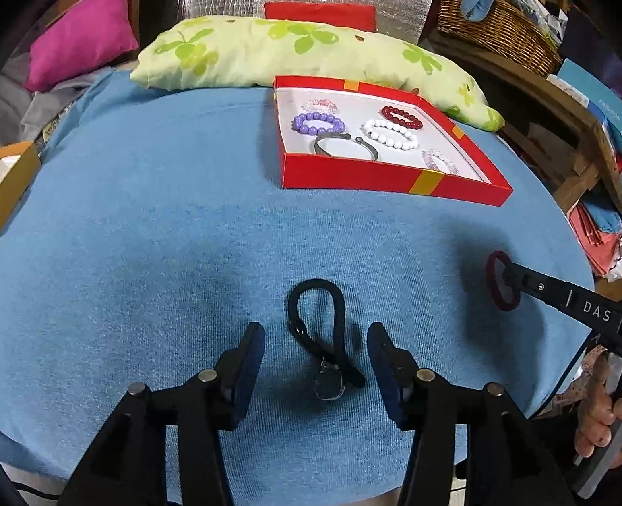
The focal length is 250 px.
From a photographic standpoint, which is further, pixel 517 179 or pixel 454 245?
pixel 517 179

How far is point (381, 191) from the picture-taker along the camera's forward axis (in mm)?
202

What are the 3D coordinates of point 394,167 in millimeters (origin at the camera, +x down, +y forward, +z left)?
(-68, 181, -66)

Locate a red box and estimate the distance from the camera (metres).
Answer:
(394, 182), 0.195 metres

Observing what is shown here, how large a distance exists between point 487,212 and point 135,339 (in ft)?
1.094

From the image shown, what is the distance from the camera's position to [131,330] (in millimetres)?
114

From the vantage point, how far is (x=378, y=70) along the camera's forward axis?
13.32 inches

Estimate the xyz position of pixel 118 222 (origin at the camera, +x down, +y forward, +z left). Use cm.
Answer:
(-2.7, 15.4, 15.5)

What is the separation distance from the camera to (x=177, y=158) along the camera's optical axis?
0.206 metres

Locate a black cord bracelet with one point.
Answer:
[318, 311]

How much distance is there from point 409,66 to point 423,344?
46.6 cm

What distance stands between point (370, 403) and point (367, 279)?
7.6 centimetres

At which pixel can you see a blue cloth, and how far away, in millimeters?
[153,230], 153 millimeters

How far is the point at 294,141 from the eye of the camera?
0.229 m

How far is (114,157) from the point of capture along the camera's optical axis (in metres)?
0.206

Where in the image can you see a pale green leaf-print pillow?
[273, 49]

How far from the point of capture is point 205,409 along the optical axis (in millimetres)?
58

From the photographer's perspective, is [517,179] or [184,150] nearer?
[184,150]

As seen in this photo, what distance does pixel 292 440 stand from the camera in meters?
0.101

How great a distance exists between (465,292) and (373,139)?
190 mm
